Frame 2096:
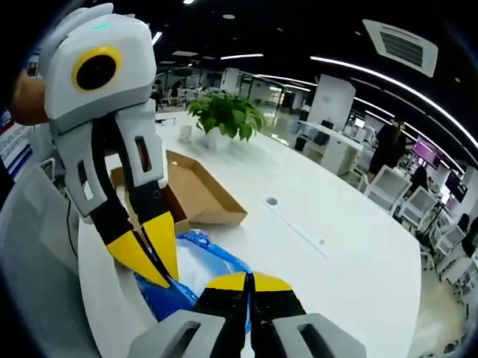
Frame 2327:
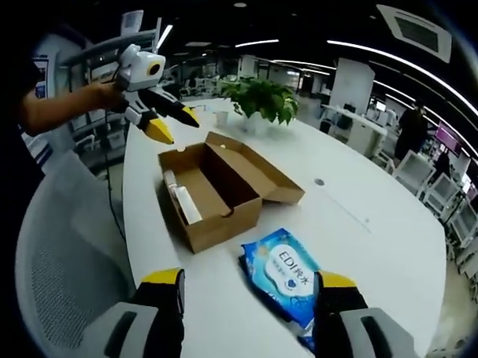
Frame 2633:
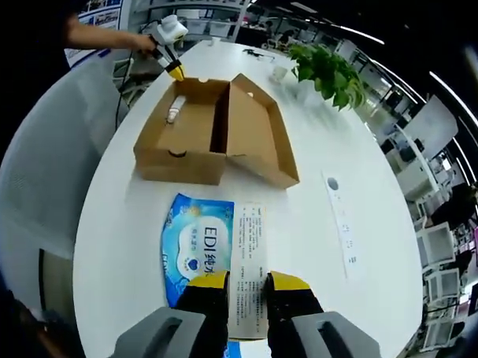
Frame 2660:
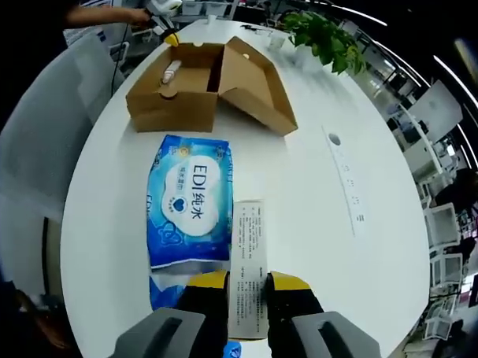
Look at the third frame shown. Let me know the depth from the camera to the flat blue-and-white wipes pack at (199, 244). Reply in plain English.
The camera is separated from the flat blue-and-white wipes pack at (199, 244) by 22.0 centimetres.
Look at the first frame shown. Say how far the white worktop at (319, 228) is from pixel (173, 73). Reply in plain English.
In the real scene, the white worktop at (319, 228) and pixel (173, 73) are separated by 693.9 centimetres, point to point.
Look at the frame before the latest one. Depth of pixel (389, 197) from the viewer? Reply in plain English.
Seen from the camera, pixel (389, 197) lies at a depth of 48.1 centimetres.
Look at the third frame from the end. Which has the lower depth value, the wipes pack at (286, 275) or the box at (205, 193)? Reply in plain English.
Between the box at (205, 193) and the wipes pack at (286, 275), the nearer to the camera turns out to be the wipes pack.
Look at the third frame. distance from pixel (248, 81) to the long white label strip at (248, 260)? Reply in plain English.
Measured point to point, pixel (248, 81) and the long white label strip at (248, 260) are 45.7 centimetres apart.
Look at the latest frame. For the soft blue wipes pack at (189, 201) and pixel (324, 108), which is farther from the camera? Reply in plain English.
Of the soft blue wipes pack at (189, 201) and pixel (324, 108), the more distant from the viewpoint is pixel (324, 108).
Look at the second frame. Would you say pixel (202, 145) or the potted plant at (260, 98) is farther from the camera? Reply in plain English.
Between pixel (202, 145) and the potted plant at (260, 98), the more distant from the lens is the potted plant at (260, 98).
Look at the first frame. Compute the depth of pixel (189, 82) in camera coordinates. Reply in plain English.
The range from the camera to pixel (189, 82) is 555.5 centimetres.
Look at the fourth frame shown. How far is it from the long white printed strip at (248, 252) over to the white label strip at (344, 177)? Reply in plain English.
The long white printed strip at (248, 252) and the white label strip at (344, 177) are 32.2 centimetres apart.
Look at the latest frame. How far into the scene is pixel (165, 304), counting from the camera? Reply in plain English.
The camera sees pixel (165, 304) at a depth of 12.3 centimetres.
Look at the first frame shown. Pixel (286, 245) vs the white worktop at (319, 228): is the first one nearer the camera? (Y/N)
Y
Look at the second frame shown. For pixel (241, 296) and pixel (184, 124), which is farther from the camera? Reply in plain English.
Of the two, pixel (241, 296) and pixel (184, 124), the farther is pixel (184, 124).
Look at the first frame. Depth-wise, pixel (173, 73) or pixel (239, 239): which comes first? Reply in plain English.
Between pixel (173, 73) and pixel (239, 239), the one that comes first in depth is pixel (239, 239).
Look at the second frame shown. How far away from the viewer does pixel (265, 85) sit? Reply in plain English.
As far as I can tell, pixel (265, 85) is 65.4 centimetres from the camera.
